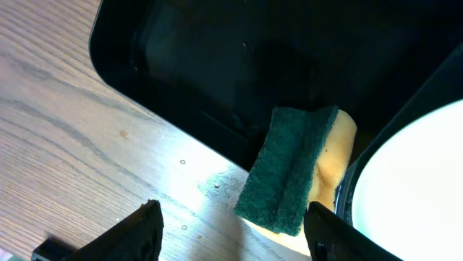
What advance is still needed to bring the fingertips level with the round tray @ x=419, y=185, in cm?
7.5 centimetres

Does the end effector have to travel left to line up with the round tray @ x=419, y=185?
no

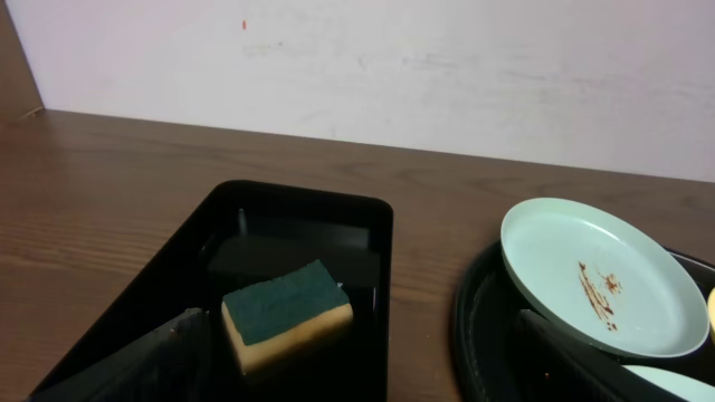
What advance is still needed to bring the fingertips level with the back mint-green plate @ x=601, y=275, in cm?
21.3 centimetres

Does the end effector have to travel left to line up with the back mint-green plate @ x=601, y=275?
no

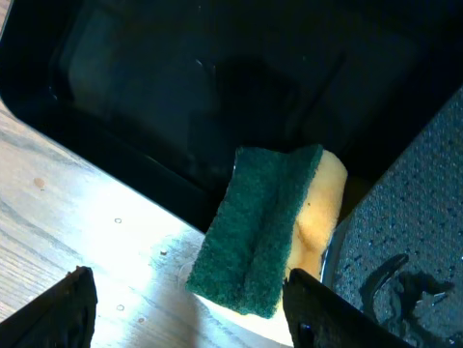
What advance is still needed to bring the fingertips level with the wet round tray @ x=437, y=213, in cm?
8.3 centimetres

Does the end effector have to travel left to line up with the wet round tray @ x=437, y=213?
no

